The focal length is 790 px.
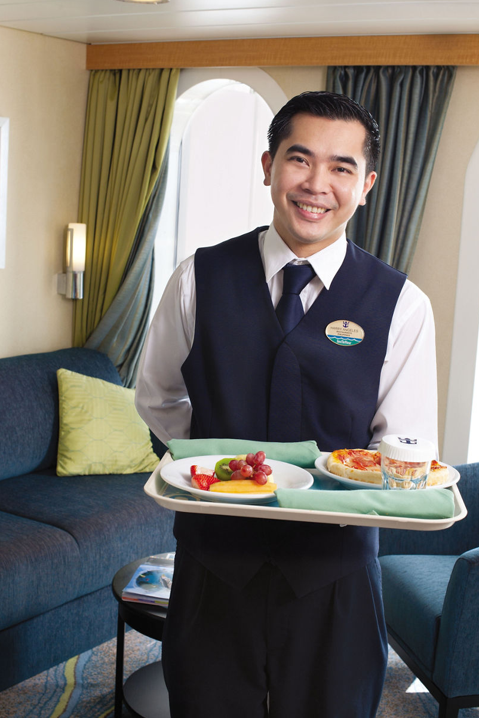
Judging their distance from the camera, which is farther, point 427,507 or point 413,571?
point 413,571

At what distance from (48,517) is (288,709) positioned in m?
1.93

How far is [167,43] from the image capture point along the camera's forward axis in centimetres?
412

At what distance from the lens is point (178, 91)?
433 cm

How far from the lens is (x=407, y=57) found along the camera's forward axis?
3543 mm

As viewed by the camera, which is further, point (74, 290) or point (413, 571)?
point (74, 290)

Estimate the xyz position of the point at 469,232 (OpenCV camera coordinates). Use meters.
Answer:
(1.06, -0.58, 3.66)

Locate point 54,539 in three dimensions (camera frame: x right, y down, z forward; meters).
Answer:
(-0.71, 0.69, 3.03)

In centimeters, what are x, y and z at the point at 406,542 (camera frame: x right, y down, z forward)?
(67, 74, 320)

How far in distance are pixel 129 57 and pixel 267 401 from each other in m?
3.25

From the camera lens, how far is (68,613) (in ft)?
10.1

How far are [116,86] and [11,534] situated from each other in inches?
102

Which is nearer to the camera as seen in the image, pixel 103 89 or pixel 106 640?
pixel 106 640

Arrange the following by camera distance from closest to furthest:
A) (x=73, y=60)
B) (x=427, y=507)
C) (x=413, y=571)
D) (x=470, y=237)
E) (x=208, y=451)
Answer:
(x=427, y=507) → (x=208, y=451) → (x=413, y=571) → (x=470, y=237) → (x=73, y=60)

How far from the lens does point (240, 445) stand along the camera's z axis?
1489mm

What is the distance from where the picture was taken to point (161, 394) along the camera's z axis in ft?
5.93

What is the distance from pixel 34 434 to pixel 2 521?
2.15ft

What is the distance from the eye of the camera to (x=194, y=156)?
5600mm

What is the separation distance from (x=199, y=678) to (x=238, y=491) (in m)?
0.47

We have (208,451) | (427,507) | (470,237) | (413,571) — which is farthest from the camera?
(470,237)

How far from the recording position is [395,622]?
2836 mm

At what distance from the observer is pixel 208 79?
4205mm

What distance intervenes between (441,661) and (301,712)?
3.83 ft
